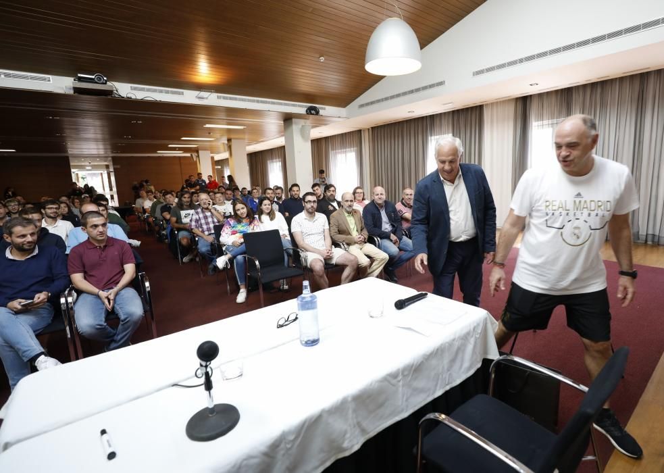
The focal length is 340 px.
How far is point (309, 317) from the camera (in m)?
1.375
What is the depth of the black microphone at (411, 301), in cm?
172.0
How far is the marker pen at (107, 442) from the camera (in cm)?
90.2
